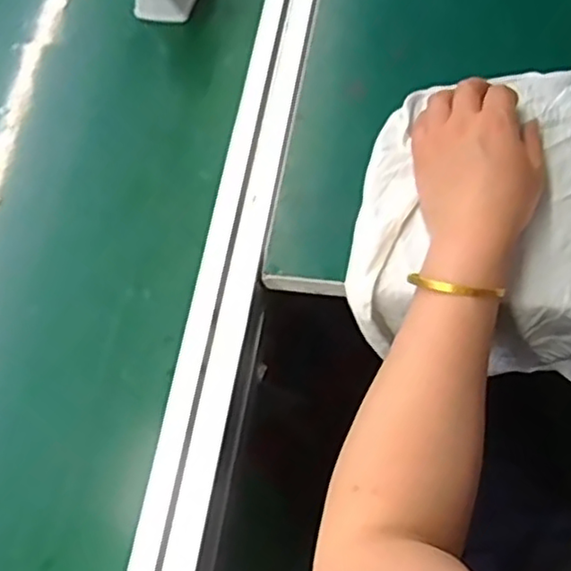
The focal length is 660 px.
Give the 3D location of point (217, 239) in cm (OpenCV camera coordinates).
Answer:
(-4.6, -3.1, 49.6)

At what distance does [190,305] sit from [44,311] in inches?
4.14

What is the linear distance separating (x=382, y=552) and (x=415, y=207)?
254 millimetres

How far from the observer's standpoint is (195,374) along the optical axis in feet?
1.49

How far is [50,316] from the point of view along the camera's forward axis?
0.50 meters

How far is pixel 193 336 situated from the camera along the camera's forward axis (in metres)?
0.47

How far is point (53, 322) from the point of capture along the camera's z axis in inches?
19.49

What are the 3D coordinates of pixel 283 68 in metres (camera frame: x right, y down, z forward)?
(0.003, -0.167, 0.547)

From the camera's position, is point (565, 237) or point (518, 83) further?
point (518, 83)

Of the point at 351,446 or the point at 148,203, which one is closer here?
the point at 351,446

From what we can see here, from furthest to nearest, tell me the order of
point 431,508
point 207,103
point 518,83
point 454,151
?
point 207,103 > point 518,83 > point 454,151 > point 431,508

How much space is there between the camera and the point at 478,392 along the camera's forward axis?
37.4 cm

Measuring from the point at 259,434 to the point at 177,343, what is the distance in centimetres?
48.4

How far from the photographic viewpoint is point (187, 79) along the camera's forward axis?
585 mm

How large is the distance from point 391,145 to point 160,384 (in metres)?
0.23

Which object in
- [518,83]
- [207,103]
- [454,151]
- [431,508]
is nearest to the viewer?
[431,508]

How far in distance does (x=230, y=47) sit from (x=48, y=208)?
193 millimetres

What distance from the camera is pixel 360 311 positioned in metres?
0.46

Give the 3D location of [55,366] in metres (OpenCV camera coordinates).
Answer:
(-0.149, 0.056, 0.471)

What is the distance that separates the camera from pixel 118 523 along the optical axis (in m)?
0.42

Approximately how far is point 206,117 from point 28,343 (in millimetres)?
218

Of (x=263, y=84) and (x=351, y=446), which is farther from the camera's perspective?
(x=263, y=84)

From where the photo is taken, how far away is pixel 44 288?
519mm
